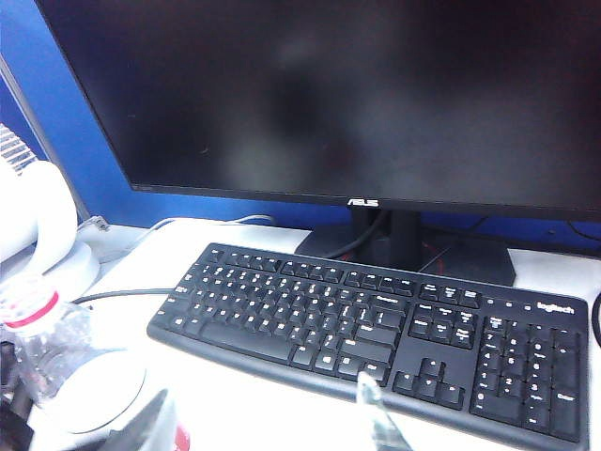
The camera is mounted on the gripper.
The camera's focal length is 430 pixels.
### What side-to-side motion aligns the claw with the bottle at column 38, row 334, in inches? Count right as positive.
-6.2

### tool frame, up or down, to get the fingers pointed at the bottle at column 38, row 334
down

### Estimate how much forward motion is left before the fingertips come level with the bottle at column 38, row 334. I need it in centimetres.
12.3

